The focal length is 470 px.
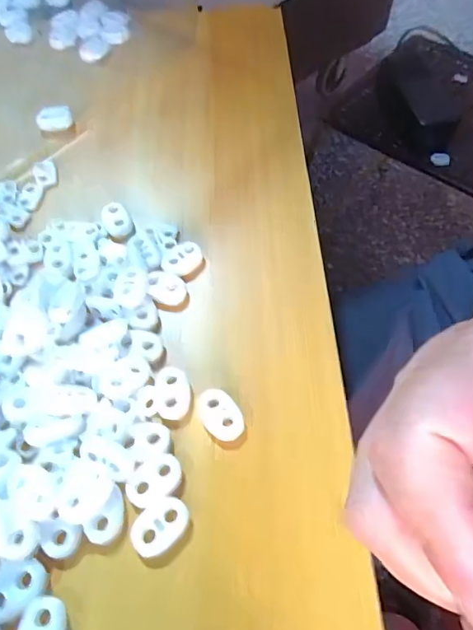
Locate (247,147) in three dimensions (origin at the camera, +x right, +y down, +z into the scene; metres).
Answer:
(0.007, -0.103, 0.290)

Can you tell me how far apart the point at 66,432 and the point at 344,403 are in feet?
0.377

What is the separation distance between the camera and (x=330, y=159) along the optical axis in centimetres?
105.8

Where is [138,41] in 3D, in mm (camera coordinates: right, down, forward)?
(-72, -201, 346)

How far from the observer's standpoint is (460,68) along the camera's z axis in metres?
0.672

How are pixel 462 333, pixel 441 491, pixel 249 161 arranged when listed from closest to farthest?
1. pixel 441 491
2. pixel 462 333
3. pixel 249 161

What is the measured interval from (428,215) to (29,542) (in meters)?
0.952

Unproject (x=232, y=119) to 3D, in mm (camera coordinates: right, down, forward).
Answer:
(-2, -127, 306)

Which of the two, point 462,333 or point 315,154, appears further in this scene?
point 315,154

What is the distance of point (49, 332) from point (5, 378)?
2.7cm

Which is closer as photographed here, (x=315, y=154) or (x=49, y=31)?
(x=49, y=31)

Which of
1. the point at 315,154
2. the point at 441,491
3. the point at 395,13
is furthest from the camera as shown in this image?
the point at 395,13

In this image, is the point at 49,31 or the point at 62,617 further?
the point at 49,31

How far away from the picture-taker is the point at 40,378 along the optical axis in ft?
0.653

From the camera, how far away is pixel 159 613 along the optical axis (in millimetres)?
163

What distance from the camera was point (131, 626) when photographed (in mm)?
161

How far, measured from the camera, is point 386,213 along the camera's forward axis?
38.45 inches

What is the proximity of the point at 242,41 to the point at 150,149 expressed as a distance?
0.119m

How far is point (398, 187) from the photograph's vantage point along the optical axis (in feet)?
3.281

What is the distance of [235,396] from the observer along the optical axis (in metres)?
0.203

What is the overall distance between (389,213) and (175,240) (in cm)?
83.0

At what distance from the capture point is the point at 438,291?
28.7 centimetres

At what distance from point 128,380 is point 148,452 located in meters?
0.032
